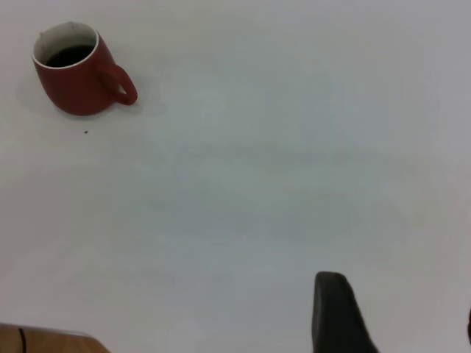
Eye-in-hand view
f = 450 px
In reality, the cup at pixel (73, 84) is eight centimetres wide.
